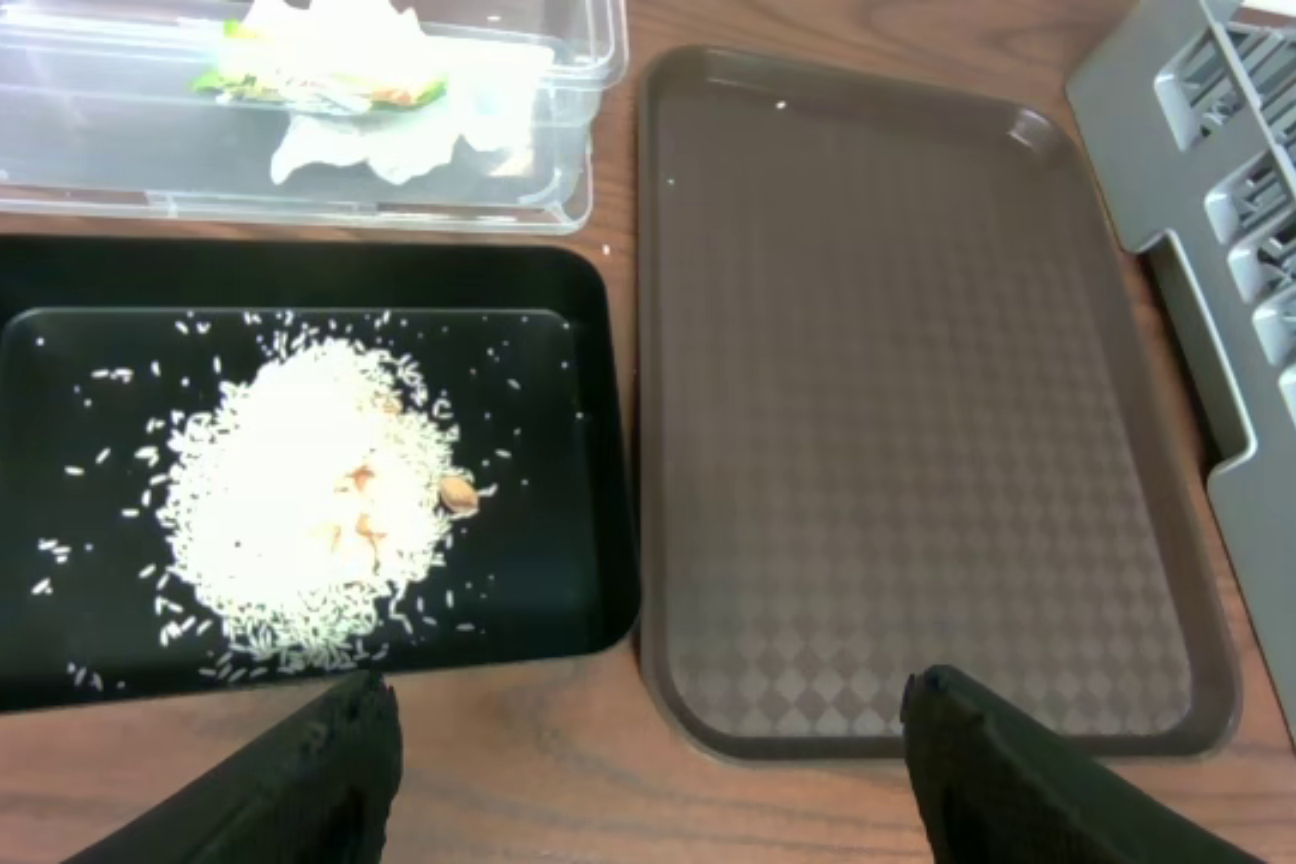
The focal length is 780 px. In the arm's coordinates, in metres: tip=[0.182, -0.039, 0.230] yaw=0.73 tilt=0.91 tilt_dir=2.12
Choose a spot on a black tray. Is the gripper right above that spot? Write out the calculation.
Black tray: at (34, 310)
Where the gripper would land: (505, 767)
Offset right in the picture ≈ -0.221 m
Offset up in the picture ≈ 0.179 m
Picture right, in the arm's axes = (cos(yaw), sin(yaw)) = (cos(0.73), sin(0.73)) = (0.745, 0.667)
Picture up, in the arm's axes = (-sin(yaw), cos(yaw)) = (-0.667, 0.745)
Move = offset right × picture right + offset up × picture up = -0.221 × (0.745, 0.667) + 0.179 × (-0.667, 0.745) = (-0.284, -0.014) m
Target = tip + move = (0.182, -0.039) + (-0.284, -0.014) = (-0.102, -0.053) m
Distance to move = √((-0.284)² + (-0.014)²) = 0.284 m
Lined up (within 0.02 m)? 0.284 ≥ 0.02, so no
